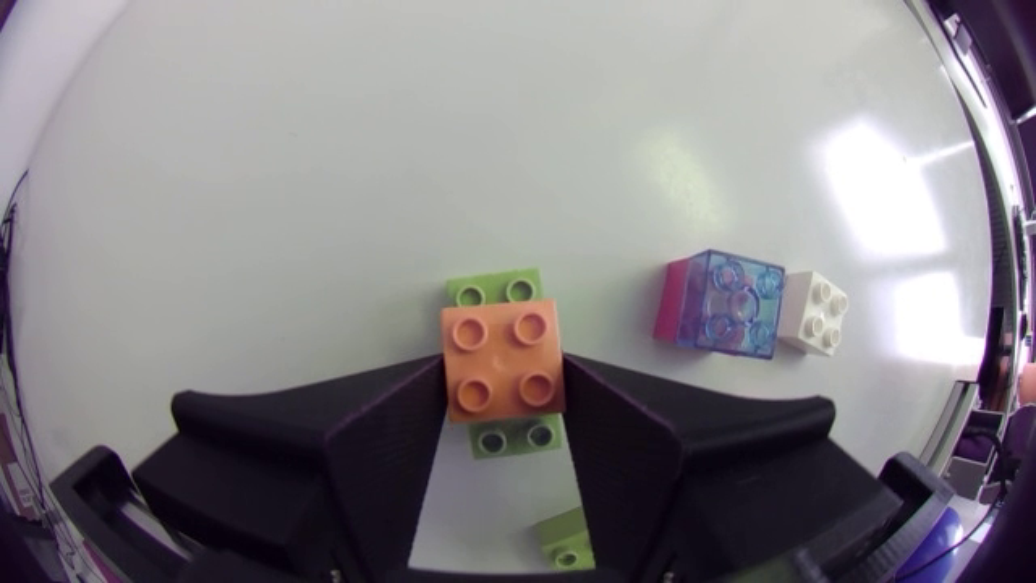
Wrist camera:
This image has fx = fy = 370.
### To shift a zoomed-in viewing window from the longer green brick located at [501, 292] over to the small white brick located at [813, 313], would the window move right or left?
Right.

### Project the centers of the small white brick located at [813, 313] and the longer green brick located at [501, 292] onto the image's horizontal axis. Which end of the resulting interval, left or right, comes from the longer green brick located at [501, 292]?
Left.

